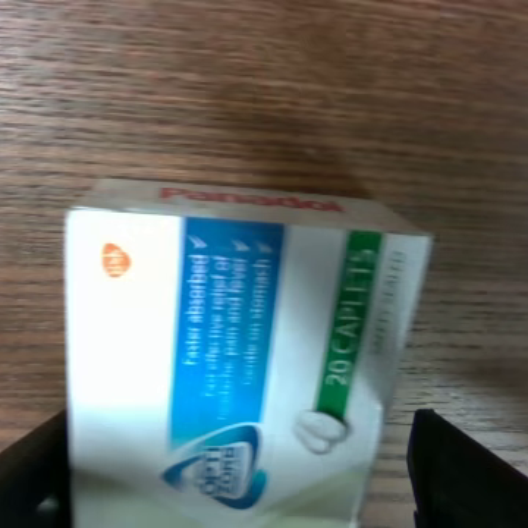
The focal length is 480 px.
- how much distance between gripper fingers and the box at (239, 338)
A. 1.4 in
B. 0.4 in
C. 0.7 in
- A.
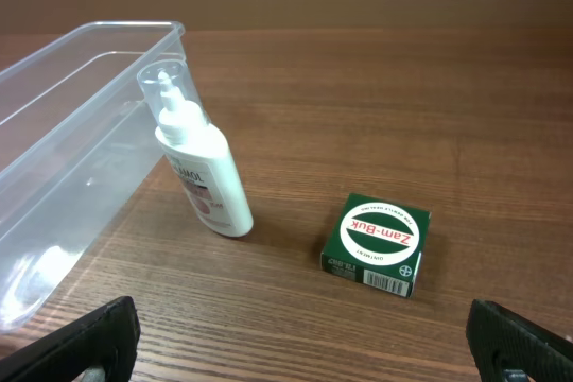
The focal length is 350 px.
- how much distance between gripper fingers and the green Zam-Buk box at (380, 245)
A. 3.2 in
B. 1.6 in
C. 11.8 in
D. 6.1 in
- D.
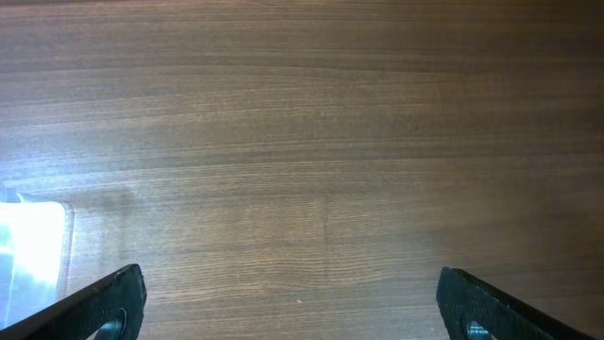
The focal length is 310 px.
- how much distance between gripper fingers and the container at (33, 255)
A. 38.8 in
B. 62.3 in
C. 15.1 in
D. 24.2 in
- C.
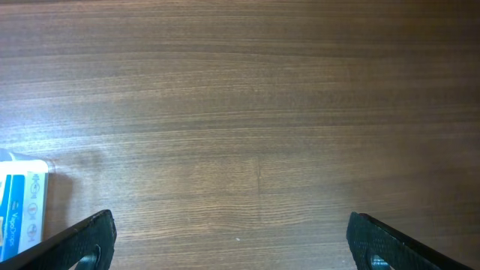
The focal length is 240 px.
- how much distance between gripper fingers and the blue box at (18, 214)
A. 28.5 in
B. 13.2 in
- B.
